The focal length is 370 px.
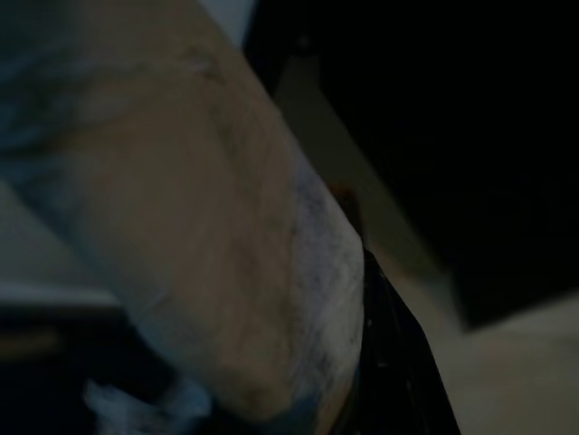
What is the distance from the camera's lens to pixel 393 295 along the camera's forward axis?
0.276 feet

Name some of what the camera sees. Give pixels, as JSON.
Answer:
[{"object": "handle", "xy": [226, 271]}]

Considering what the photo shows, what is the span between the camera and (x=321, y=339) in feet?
0.204
